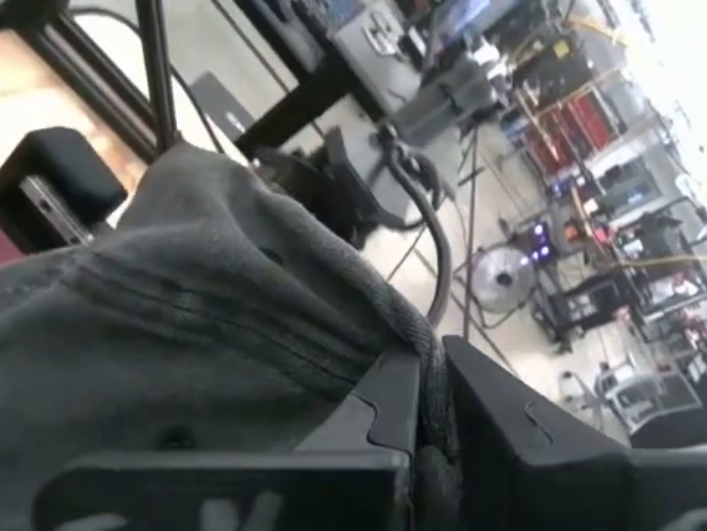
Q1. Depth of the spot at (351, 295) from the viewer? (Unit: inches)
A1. It's roughly 4.3 in from the lens.

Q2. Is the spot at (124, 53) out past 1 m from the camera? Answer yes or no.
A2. No.

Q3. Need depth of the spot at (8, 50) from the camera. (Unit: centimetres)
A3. 57.9 cm.

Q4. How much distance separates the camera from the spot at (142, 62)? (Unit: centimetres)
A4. The camera is 73.4 cm from the spot at (142, 62).

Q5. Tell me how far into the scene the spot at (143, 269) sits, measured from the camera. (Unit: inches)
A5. 4.5 in, roughly.

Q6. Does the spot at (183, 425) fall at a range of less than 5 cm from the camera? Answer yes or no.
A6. No.

